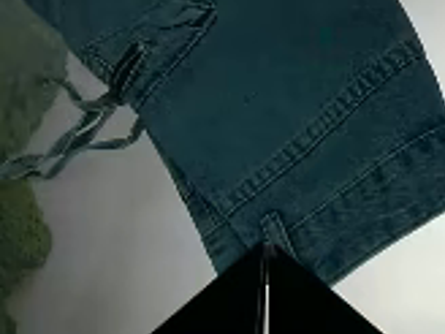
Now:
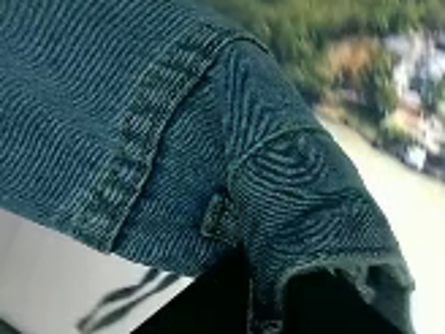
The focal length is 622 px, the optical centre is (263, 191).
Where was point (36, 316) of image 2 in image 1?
out of view
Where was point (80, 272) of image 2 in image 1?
out of view
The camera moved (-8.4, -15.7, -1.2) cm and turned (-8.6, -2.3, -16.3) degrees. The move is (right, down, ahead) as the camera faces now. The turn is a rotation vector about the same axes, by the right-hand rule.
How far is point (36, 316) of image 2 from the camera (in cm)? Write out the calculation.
In image 1: out of view, so can't triangulate
Depth by eye ≈ 63.7 cm
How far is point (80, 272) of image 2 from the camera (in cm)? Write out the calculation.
In image 1: out of view, so can't triangulate
Depth by eye ≈ 62.2 cm
